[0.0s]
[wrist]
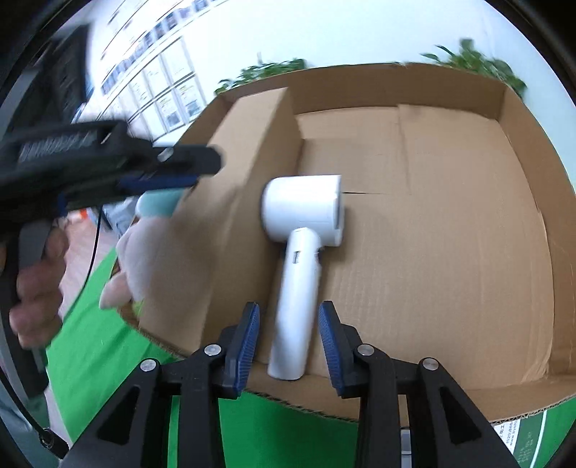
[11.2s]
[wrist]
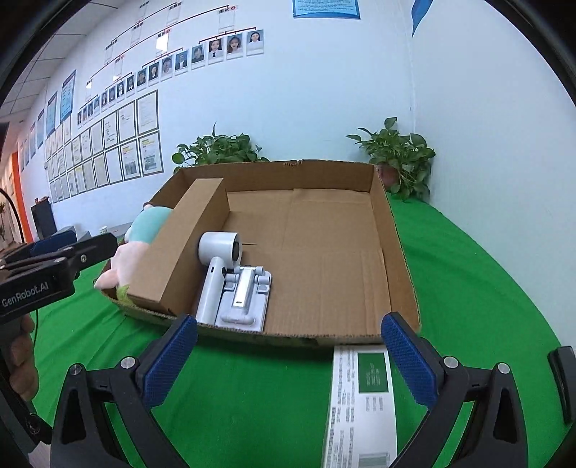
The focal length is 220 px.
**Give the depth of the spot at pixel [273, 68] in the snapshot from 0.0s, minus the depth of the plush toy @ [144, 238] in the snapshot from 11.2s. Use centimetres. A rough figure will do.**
50

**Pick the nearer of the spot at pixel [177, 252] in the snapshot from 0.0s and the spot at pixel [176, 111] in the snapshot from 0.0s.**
spot at pixel [177, 252] in the snapshot from 0.0s

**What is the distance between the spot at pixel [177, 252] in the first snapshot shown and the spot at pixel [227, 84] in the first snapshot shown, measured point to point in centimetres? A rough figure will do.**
108

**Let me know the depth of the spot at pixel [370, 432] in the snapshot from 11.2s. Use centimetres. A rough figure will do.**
14

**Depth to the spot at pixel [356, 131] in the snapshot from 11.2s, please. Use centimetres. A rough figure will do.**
118

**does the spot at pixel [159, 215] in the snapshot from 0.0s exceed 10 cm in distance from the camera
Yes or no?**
Yes.

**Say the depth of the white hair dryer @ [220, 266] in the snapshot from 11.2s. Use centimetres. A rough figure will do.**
33

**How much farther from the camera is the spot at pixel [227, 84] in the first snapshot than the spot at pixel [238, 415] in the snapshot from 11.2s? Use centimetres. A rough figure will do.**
62

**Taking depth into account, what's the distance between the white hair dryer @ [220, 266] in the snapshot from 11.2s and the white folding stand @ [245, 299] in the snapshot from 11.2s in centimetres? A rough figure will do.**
7

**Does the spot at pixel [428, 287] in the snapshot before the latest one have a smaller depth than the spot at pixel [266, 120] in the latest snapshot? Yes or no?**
Yes.

